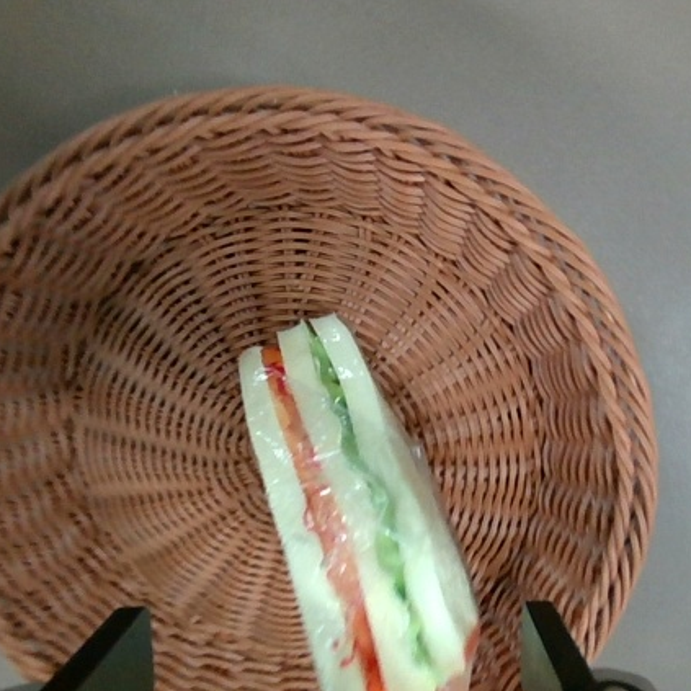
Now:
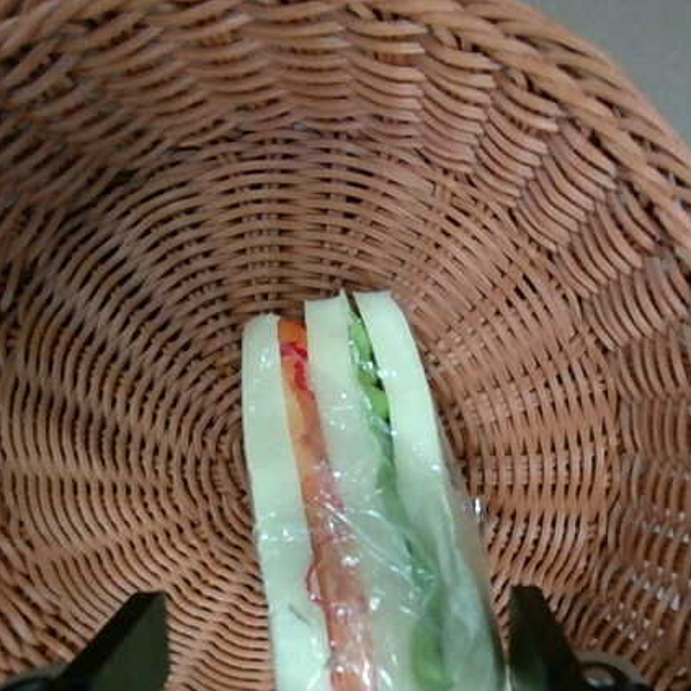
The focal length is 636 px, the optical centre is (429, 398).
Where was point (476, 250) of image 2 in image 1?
[396, 270]
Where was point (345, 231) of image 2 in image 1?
[299, 275]
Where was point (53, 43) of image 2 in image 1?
[74, 193]
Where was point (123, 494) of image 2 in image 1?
[177, 498]
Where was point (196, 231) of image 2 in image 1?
[193, 295]
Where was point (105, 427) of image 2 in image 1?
[155, 451]
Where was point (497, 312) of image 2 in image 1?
[422, 313]
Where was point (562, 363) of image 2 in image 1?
[478, 341]
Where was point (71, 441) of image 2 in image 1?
[132, 466]
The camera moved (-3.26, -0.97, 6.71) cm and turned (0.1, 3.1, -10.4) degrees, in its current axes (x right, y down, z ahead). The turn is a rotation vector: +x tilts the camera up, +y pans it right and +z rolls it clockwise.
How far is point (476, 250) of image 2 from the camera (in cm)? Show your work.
Same point in image 1: (396, 270)
Lens distortion: small
Without the rotation = (396, 270) rotated by (-0.1, -3.1, 10.4) degrees = (385, 264)
Disparity in x = 385 - 476 = -91 px
Pixels from centre = 385 - 429 = -44 px
Depth = (focal length × move right - pixels from centre × move ahead) / disparity = (636 × (-3.26) - (-44) × 6.71) / (-91) = (-2073.36 - (-295.24)) / (-91) = -1778.12 / (-91) = 19.5 cm
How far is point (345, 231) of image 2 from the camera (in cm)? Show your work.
Same point in image 1: (299, 275)
Lens distortion: small
Without the rotation = (299, 275) rotated by (-0.1, -3.1, 10.4) degrees = (288, 250)
Disparity in x = 288 - 345 = -57 px
Pixels from centre = 288 - 429 = -141 px
Depth = (focal length × move right - pixels from centre × move ahead) / disparity = (636 × (-3.26) - (-141) × 6.71) / (-57) = (-2073.36 - (-946.11)) / (-57) = -1127.25 / (-57) = 19.8 cm
